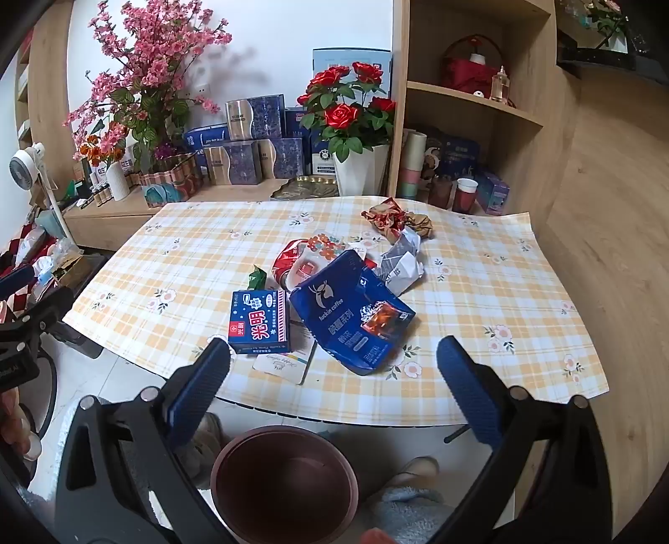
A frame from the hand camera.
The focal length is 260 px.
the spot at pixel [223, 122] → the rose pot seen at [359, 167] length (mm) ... 728
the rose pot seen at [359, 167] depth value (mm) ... 664
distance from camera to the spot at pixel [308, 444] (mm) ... 421
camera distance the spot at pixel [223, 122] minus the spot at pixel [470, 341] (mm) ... 569
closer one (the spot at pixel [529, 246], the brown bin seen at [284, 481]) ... brown bin seen at [284, 481]
